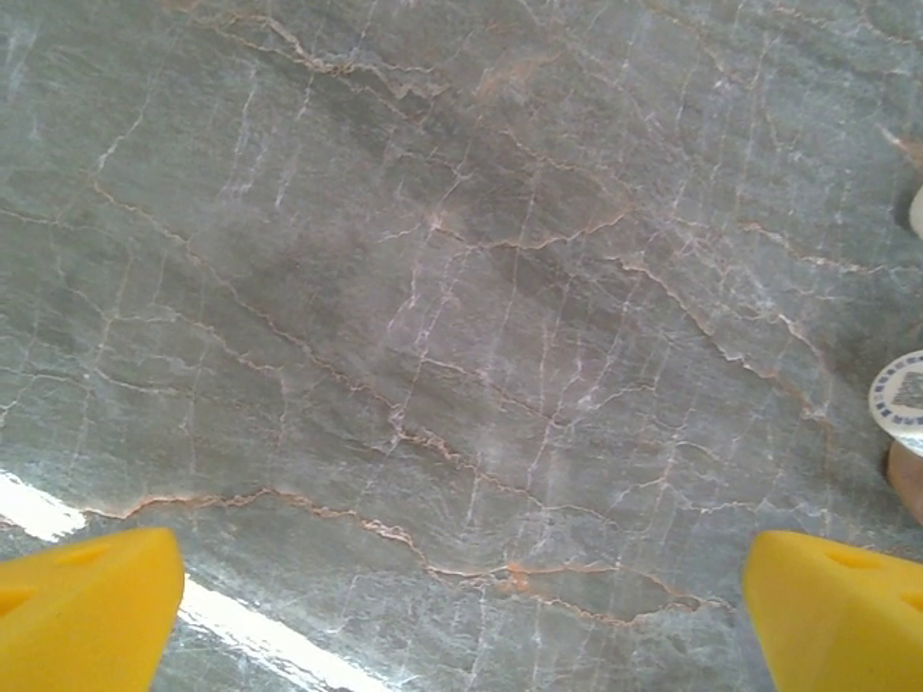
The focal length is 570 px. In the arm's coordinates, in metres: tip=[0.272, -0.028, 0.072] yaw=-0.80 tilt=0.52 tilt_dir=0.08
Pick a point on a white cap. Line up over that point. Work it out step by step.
White cap: at (896, 395)
Where the gripper would land: (383, 462)
Offset right in the picture ≈ 0.153 m
Offset up in the picture ≈ 0.014 m
Picture right, in the arm's axes = (cos(yaw), sin(yaw)) = (cos(-0.80), sin(-0.80)) = (0.697, -0.717)
Picture up, in the arm's axes = (-sin(yaw), cos(yaw)) = (0.717, 0.697)
Move = offset right · picture right + offset up · picture up = 0.153 · (0.697, -0.717) + 0.014 · (0.717, 0.697) = (0.117, -0.100) m
Target = tip + move = (0.272, -0.028) + (0.117, -0.100) = (0.389, -0.128) m
Distance to move = √(0.117² + (-0.100)²) = 0.154 m
Lined up already (within 0.02 m)? 0.154 ≥ 0.02, so no
